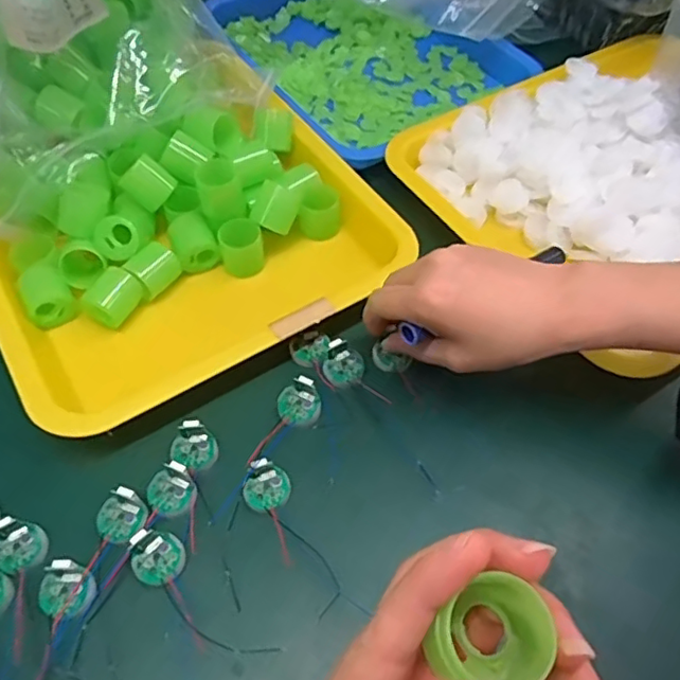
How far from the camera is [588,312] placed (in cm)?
30.3

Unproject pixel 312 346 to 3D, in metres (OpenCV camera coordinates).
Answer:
(-0.017, 0.004, 0.387)

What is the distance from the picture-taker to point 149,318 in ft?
1.326

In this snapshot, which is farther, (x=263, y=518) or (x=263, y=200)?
(x=263, y=200)

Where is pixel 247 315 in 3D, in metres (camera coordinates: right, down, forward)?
(-0.063, -0.017, 0.421)

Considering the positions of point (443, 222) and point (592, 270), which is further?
point (443, 222)

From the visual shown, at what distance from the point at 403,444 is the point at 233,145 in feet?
0.820

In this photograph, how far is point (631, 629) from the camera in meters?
0.310

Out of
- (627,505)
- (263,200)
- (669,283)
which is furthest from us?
(263,200)

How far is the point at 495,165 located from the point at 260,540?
30.4 centimetres

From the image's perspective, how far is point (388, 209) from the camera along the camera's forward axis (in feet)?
1.379

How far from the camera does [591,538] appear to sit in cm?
33.0

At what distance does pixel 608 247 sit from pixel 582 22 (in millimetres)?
305

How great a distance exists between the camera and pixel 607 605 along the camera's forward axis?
314mm

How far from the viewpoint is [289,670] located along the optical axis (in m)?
0.294

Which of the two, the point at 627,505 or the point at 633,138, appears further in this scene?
the point at 633,138

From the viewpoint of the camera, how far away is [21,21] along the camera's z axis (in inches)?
16.78

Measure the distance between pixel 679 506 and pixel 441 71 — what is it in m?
0.408

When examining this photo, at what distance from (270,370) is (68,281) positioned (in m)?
0.146

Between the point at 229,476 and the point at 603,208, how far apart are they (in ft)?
0.997

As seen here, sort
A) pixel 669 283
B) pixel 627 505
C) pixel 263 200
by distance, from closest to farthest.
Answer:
pixel 669 283
pixel 627 505
pixel 263 200

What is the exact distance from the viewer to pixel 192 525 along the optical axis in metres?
0.327

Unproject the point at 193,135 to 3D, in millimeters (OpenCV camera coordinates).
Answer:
(-103, -144, 433)
